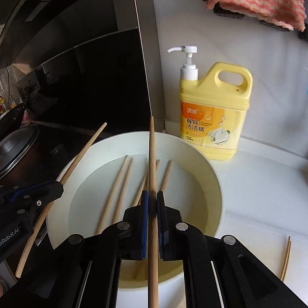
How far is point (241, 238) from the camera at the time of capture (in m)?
0.199

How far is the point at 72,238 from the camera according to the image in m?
0.062

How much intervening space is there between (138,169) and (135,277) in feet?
0.691

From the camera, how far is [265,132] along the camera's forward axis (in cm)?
31.1

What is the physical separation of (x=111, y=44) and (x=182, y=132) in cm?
25.3

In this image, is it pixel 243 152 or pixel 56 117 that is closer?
pixel 243 152

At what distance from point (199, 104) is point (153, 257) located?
25.5cm

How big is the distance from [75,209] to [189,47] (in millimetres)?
366

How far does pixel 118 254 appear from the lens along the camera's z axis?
0.200 ft

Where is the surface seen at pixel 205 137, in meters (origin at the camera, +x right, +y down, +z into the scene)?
(0.108, -0.036, 0.308)

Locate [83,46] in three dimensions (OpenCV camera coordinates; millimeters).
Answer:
(-169, -267, 276)

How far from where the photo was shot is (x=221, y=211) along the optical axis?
17.7cm

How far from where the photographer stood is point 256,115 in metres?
0.300

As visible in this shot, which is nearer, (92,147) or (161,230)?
(161,230)

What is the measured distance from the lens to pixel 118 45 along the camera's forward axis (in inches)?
9.88

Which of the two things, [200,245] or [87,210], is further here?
[87,210]

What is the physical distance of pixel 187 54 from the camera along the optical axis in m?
0.227
